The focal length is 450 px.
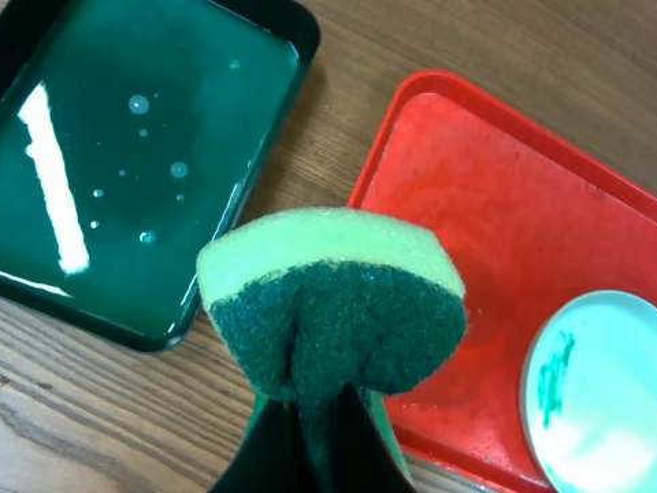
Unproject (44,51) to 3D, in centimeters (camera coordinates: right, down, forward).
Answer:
(-20.0, -13.8, 30.5)

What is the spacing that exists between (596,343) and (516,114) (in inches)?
8.27

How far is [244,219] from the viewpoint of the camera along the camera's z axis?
0.328 metres

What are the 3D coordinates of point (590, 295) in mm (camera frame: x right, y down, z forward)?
(223, 41, 381)

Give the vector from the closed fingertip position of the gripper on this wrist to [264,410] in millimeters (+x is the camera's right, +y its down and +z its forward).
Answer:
(-8, -5, -17)

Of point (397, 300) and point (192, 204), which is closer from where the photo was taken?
point (397, 300)

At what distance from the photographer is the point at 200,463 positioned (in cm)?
29.3

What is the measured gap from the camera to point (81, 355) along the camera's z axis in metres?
0.284

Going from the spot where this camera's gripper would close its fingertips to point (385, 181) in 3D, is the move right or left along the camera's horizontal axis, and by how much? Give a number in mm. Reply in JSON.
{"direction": "right", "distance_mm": 49}

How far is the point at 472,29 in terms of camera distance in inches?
16.46

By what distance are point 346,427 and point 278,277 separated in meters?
0.027

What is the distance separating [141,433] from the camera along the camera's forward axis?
0.286 meters

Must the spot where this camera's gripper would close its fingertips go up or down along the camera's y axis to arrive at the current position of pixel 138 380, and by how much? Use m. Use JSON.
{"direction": "down", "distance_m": 0.055}

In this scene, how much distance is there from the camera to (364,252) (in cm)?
7.5

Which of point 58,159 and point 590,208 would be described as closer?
point 58,159

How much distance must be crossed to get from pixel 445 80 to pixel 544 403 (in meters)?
0.279

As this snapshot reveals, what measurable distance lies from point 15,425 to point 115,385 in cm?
6.1

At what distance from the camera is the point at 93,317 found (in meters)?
0.285

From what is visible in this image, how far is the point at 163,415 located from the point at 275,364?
252 mm

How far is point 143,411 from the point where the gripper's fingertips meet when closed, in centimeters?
23.9

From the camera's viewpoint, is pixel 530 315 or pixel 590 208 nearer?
pixel 530 315

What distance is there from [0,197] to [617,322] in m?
0.490

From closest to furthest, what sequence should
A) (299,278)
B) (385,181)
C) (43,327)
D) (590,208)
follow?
(299,278), (43,327), (385,181), (590,208)

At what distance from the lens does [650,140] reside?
1.500 ft

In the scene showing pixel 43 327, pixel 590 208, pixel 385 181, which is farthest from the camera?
pixel 590 208

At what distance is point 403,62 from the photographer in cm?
39.0

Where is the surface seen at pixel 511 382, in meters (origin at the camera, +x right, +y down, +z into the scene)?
(0.149, 0.111, 0.364)
